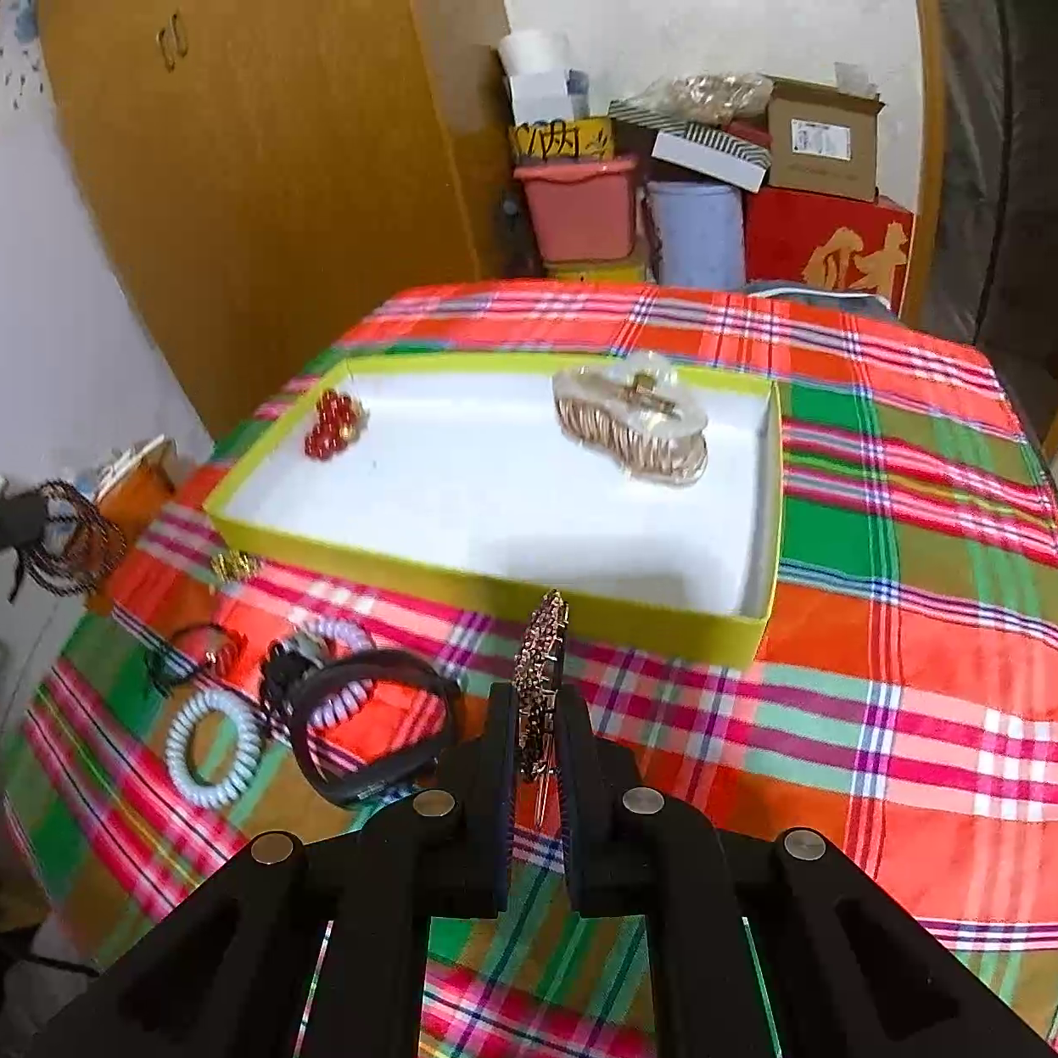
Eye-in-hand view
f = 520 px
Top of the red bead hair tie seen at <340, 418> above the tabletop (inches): 1
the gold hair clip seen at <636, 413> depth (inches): 9
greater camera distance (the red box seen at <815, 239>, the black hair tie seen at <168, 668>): red box
